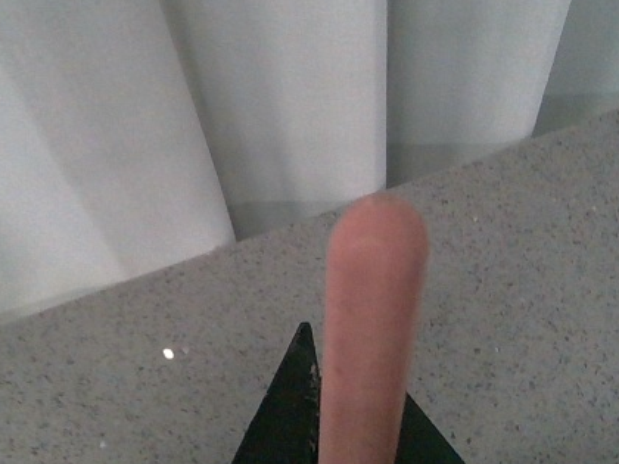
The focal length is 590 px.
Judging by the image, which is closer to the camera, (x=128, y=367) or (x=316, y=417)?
(x=316, y=417)

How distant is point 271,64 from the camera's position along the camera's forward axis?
313 millimetres

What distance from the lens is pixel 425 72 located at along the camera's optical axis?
392 millimetres

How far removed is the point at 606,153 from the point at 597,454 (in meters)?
0.195

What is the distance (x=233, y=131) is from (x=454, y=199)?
0.146 m

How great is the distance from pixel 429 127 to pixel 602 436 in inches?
8.89

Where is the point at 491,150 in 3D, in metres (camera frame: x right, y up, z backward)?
(0.127, 0.057, -0.421)

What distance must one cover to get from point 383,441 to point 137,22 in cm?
22.9

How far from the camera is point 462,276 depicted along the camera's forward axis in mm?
348

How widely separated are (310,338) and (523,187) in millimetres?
316

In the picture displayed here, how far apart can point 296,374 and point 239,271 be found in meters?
0.277

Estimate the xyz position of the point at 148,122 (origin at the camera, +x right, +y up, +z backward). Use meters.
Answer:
(-0.079, 0.053, -0.280)

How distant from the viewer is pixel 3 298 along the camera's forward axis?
13.93 inches

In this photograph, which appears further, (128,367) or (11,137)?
(128,367)

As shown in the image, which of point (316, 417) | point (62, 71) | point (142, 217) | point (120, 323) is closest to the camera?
point (316, 417)

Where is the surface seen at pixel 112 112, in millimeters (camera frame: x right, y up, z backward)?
(-91, 55, -261)

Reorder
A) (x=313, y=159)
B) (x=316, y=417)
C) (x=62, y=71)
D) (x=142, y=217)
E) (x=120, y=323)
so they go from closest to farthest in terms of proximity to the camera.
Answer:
(x=316, y=417) < (x=62, y=71) < (x=142, y=217) < (x=120, y=323) < (x=313, y=159)

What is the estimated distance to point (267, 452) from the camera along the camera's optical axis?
6.9 centimetres

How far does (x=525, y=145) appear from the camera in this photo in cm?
40.2

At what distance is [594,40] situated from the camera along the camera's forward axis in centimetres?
42.3

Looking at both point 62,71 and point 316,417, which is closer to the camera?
point 316,417

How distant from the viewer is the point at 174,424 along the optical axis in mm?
306

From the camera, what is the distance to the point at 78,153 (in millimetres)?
266
